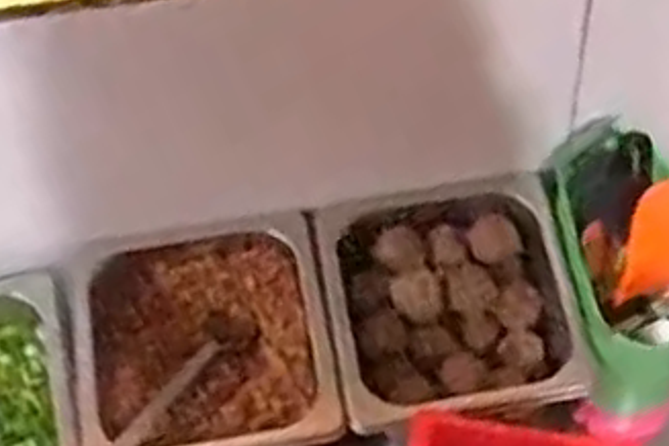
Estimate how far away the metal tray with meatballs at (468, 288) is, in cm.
79.2
